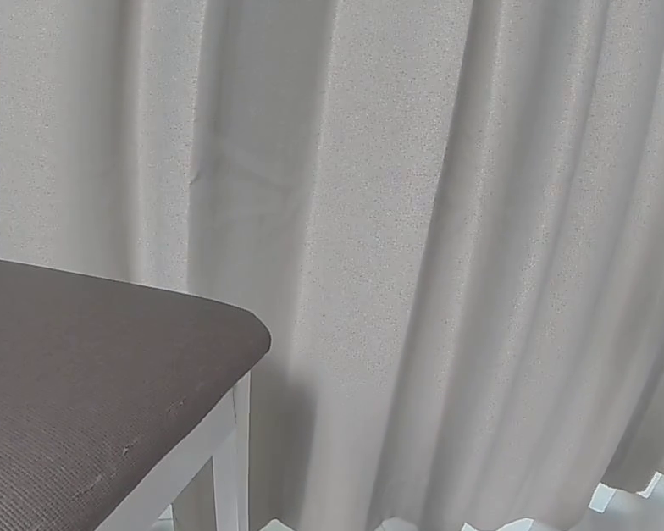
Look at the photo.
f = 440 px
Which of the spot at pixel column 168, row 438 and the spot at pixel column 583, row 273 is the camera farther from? the spot at pixel column 583, row 273
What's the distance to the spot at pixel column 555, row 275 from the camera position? around 520 millimeters
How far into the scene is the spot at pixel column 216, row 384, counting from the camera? around 247 millimeters
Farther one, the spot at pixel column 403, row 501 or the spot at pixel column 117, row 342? the spot at pixel column 403, row 501
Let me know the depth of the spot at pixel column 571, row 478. around 613 millimeters
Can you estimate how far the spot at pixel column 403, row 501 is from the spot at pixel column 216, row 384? around 523 millimeters
